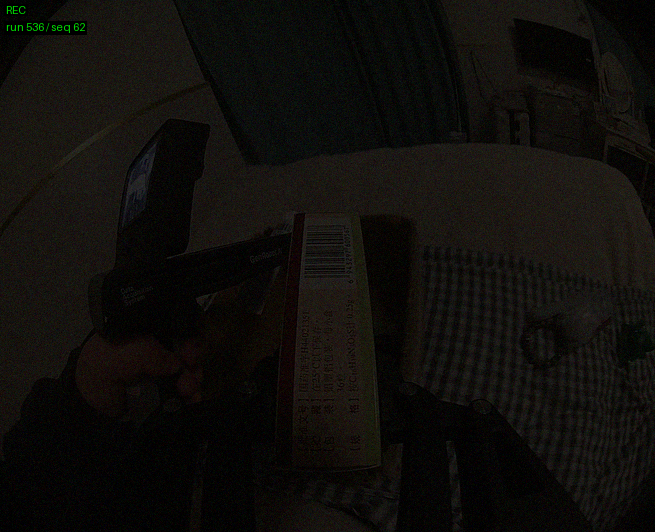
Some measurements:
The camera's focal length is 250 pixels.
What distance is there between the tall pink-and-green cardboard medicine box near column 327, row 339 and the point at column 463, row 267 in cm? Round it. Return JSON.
{"value_cm": 36}

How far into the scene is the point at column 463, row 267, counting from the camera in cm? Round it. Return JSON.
{"value_cm": 37}

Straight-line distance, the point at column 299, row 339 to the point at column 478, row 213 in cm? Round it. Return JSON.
{"value_cm": 43}

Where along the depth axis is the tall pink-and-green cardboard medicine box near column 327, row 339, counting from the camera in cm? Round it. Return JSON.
{"value_cm": 8}

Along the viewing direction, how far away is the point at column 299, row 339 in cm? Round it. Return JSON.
{"value_cm": 8}

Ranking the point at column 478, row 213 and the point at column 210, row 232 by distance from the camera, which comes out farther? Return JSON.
{"value": "point at column 210, row 232"}

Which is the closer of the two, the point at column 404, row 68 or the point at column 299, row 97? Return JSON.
{"value": "point at column 299, row 97"}

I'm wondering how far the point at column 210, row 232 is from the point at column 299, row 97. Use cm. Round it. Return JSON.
{"value_cm": 104}

